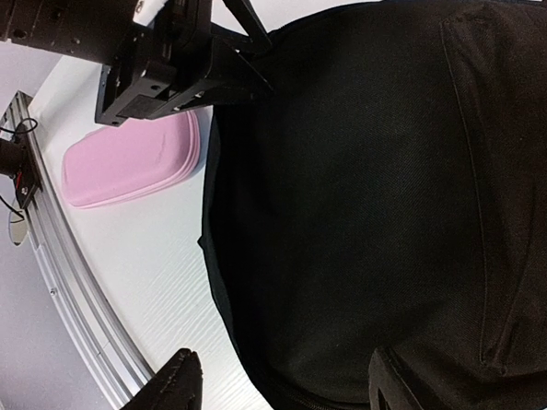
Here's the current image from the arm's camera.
A crop window starts centred on the image; to bring it closer to the bag at <368, 184>, should it slide right or left? Answer: Right.
In a left-right mirrored copy of this photo, which side shows the pink pencil case at <129, 161>, right or left? Answer: Right.
